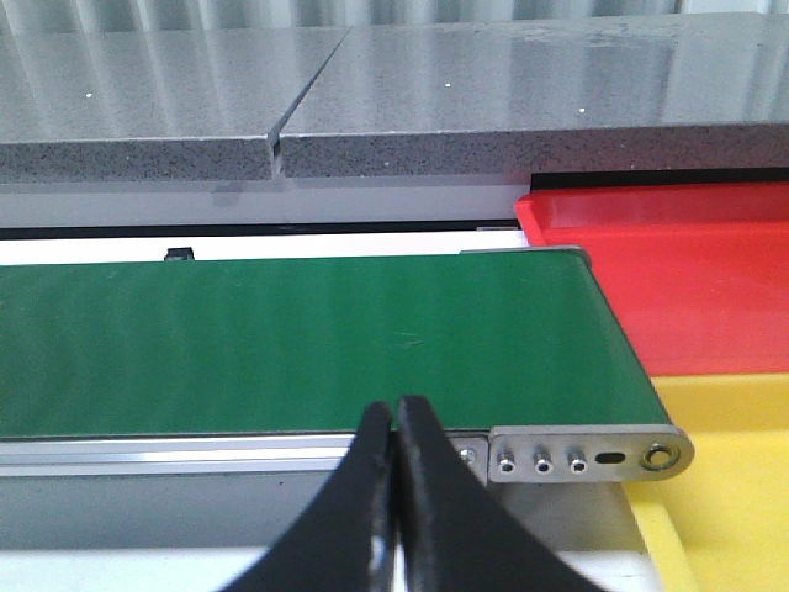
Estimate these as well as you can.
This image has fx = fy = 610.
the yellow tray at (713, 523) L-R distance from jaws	6 inches right
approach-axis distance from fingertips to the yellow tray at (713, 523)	5 inches
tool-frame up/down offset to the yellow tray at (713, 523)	5 inches down
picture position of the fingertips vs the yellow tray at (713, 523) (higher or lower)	higher
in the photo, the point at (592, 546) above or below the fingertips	below
